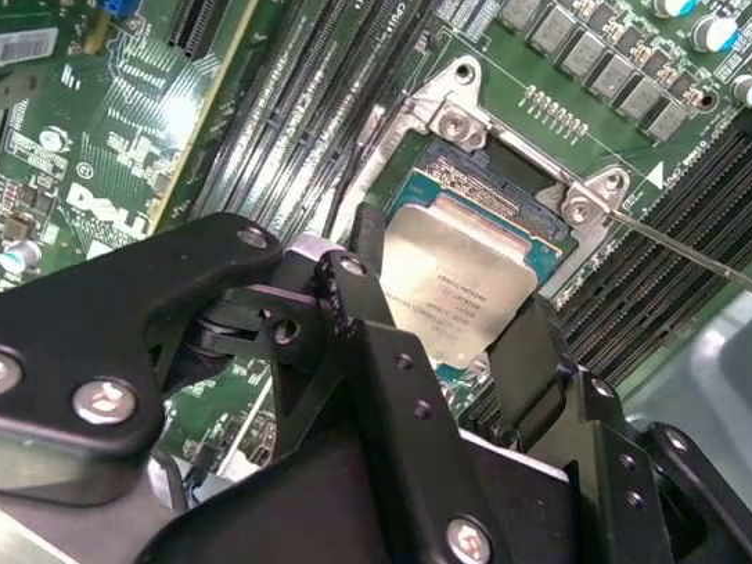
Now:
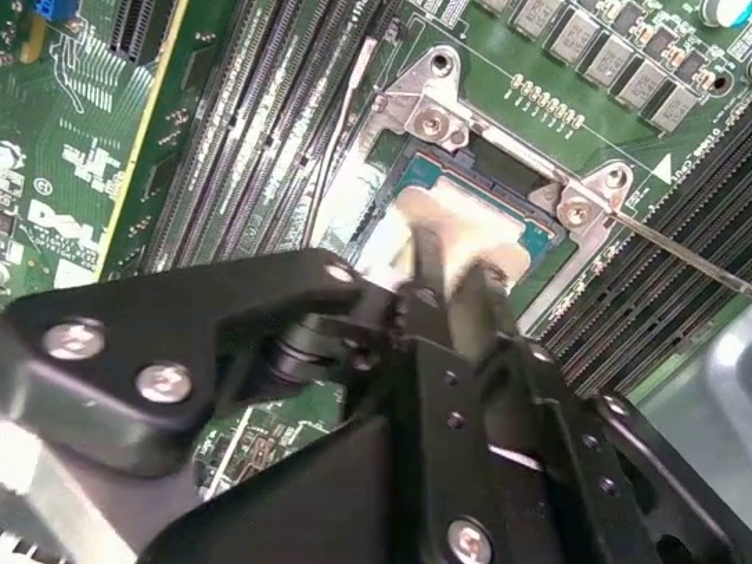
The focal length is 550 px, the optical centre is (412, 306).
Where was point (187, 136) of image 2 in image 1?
[230, 127]
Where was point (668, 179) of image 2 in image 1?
[660, 184]
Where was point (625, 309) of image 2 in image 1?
[619, 303]
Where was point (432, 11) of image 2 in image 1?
[459, 26]
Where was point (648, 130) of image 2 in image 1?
[644, 140]
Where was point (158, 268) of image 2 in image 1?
hidden
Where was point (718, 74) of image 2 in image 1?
[705, 92]
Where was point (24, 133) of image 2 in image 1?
[73, 120]
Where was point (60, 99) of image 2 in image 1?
[111, 89]
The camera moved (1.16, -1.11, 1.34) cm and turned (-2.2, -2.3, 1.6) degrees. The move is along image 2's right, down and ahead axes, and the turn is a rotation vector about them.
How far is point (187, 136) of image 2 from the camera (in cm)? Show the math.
Match in image 1: (230, 127)
Lens distortion: small
Corrected for the turn = (230, 127) rotated by (2.2, 2.3, -1.6) degrees = (247, 111)
Shift in x = 247 - 187 = 60 px
Pixels from centre = 247 - 412 = -165 px
Depth = (focal length × move right - pixels from centre × move ahead) / shift = (550 × 1.16 - (-165) × 1.34) / 60 = (638 - (-221.1)) / 60 = 859.1 / 60 = 14.3 cm
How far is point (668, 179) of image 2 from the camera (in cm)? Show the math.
Match in image 1: (660, 184)
Lens distortion: small
Corrected for the turn = (660, 184) rotated by (2.2, 2.3, -1.6) degrees = (686, 152)
Shift in y = 152 - 179 = -27 px
Pixels from centre = 152 - 306 = -154 px
Depth = (focal length × move down - pixels from centre × move ahead) / shift = (550 × (-1.11) - (-154) × 1.34) / (-27) = (-610.5 - (-206.36)) / (-27) = -404.14 / (-27) = 15.0 cm
